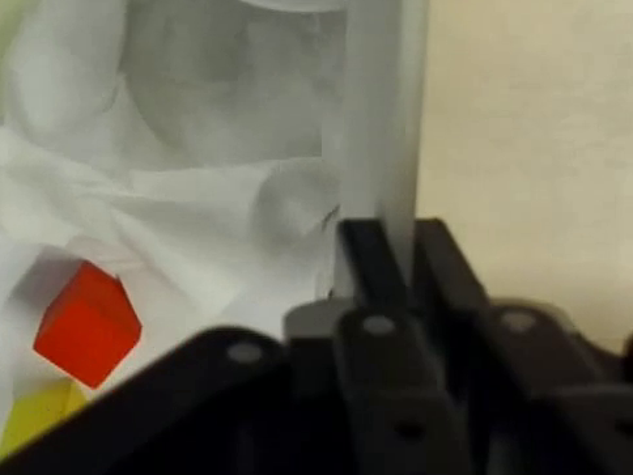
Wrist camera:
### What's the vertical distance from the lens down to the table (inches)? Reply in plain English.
The camera is 12.8in above the table.

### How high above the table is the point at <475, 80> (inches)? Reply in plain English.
Measured up from the table, the point at <475, 80> is at 4.7in.

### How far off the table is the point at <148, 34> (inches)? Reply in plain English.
Measured up from the table, the point at <148, 34> is at 1.3in.

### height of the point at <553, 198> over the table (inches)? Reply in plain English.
Relative to the table, the height of the point at <553, 198> is 4.7in.

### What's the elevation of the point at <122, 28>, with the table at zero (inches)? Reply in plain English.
The point at <122, 28> is 1.6in above the table.

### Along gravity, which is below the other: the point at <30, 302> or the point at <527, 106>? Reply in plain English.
The one that's lower is the point at <30, 302>.

